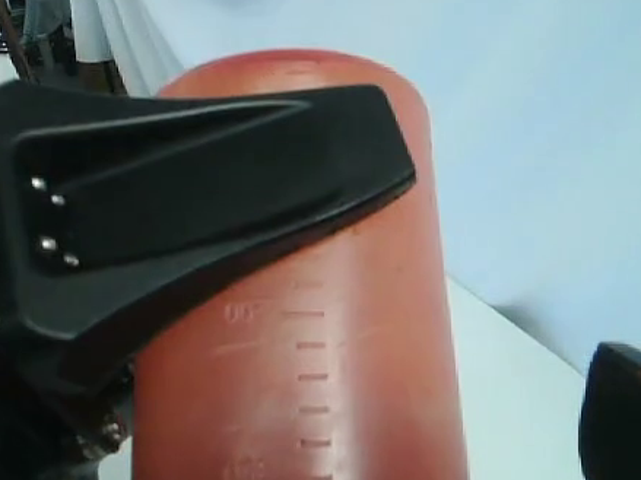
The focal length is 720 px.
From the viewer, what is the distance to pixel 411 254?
0.422 feet

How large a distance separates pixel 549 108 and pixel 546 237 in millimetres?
97

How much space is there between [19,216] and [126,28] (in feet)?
5.043

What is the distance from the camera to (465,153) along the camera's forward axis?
58.3 cm

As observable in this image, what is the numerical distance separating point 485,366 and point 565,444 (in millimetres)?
86

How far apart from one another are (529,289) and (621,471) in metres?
0.471

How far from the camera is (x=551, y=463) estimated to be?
1.503 feet

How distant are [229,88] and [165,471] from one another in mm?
68

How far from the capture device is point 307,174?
0.121 meters

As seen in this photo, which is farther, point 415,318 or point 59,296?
point 415,318

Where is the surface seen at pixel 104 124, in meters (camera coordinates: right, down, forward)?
(-0.035, -0.018, 0.113)

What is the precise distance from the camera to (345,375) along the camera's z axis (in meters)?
0.116

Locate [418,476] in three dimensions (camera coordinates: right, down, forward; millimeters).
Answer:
(15, 37, 116)

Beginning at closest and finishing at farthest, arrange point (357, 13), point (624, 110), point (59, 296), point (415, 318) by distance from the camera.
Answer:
1. point (59, 296)
2. point (415, 318)
3. point (624, 110)
4. point (357, 13)

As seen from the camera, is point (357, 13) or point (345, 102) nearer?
point (345, 102)

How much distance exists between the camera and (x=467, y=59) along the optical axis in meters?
0.539

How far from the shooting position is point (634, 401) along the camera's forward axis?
10.6 cm

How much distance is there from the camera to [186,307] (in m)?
0.117

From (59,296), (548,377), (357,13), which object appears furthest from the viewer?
(357,13)

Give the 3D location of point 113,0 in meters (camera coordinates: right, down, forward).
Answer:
(-0.451, -0.521, 1.541)

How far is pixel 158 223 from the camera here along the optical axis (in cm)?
11.3

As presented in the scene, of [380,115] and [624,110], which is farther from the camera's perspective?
[624,110]

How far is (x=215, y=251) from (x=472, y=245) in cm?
52.5
